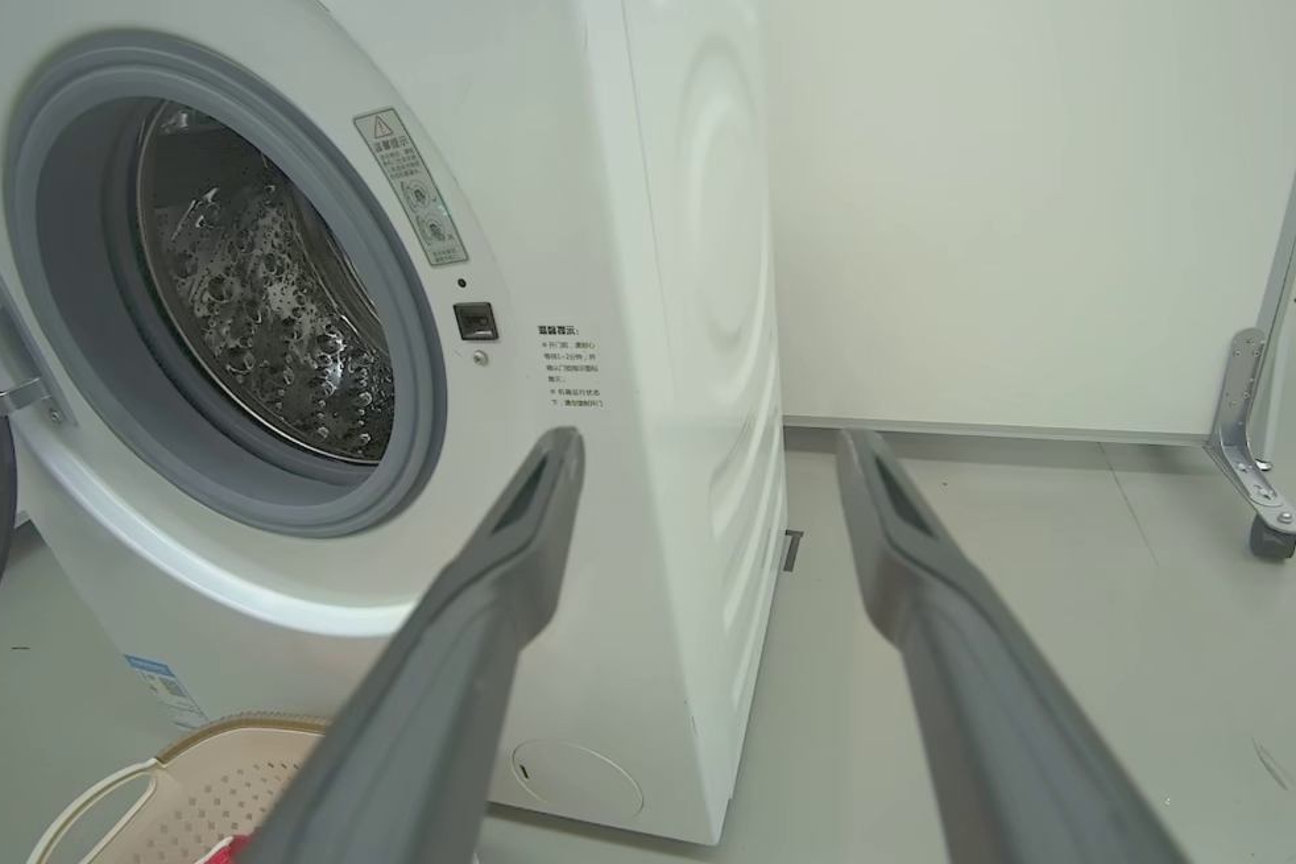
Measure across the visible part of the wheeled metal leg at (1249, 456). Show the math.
True size ≈ 24.8 cm
Edge pixels: (1228, 360), (1272, 559)
Apparent size = √((1272 - 1228)² + (559 - 360)²) = 204 px
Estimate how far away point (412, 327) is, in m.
0.35
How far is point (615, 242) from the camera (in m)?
0.29
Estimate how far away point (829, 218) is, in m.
0.84
